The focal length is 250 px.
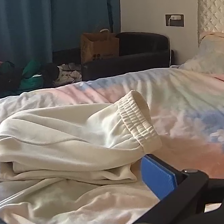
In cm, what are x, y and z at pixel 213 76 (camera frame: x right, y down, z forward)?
(42.7, -14.2, 98.3)

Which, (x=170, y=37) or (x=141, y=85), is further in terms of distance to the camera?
(x=170, y=37)

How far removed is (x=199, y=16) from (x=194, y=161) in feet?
3.63

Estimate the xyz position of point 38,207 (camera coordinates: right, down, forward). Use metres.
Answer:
(-0.109, 0.150, 0.358)

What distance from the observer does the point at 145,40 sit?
69.59 inches

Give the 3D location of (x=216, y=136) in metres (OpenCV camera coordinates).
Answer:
(0.259, 0.062, 0.582)

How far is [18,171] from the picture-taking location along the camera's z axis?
44.7 cm

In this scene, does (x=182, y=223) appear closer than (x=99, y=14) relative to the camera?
Yes

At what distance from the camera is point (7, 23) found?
1606 mm

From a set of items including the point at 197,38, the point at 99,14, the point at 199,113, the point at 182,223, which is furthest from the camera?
the point at 99,14

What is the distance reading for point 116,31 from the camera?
2.06m

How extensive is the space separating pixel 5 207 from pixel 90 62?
109.1cm

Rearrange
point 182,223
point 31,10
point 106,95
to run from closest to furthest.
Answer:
1. point 182,223
2. point 106,95
3. point 31,10

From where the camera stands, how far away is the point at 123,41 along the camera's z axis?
189.3 cm

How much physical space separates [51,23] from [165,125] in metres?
1.44

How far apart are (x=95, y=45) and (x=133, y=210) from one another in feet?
4.90

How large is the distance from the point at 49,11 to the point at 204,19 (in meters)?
1.09

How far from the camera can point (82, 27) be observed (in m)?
1.89

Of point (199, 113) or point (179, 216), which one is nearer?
point (179, 216)

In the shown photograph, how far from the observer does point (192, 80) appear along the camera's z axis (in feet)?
3.16

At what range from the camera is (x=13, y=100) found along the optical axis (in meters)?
0.80

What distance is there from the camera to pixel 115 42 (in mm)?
1750

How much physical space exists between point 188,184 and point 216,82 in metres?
0.93
